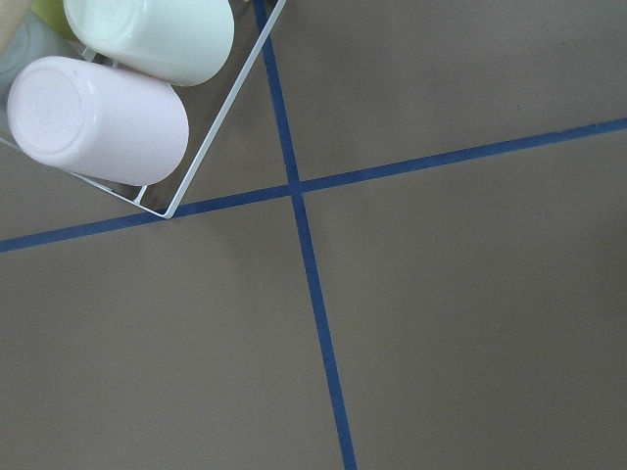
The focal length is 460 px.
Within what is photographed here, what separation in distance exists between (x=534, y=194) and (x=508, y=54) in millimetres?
127

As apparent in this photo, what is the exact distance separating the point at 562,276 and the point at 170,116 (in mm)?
334

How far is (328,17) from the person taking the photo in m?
0.407

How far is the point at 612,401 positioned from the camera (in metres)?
0.375

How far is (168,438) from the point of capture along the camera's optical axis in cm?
37.5

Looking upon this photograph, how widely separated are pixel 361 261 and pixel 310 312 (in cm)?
6.1

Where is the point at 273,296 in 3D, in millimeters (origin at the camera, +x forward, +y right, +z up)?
(385, -34, -49)

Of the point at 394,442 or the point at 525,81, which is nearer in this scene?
the point at 394,442

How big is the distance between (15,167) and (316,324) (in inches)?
11.63

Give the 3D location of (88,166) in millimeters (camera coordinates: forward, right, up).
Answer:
(252, -125, 39)

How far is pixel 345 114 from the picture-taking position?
39.9cm

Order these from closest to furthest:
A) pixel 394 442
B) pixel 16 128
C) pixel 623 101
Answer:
pixel 16 128
pixel 394 442
pixel 623 101

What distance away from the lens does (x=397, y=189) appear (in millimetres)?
392

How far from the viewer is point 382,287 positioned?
1.263 feet

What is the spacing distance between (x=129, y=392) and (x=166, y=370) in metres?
0.035

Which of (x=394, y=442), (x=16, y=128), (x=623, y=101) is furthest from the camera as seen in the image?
(x=623, y=101)

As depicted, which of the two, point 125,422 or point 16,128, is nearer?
point 16,128

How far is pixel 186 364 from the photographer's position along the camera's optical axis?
1.247 ft

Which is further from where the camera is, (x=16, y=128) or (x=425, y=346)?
(x=425, y=346)

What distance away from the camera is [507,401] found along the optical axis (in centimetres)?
37.5

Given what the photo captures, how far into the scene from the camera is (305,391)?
37.8 cm

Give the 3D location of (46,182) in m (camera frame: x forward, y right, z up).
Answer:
(0.395, -0.232, 0.048)

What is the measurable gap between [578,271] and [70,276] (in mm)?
431
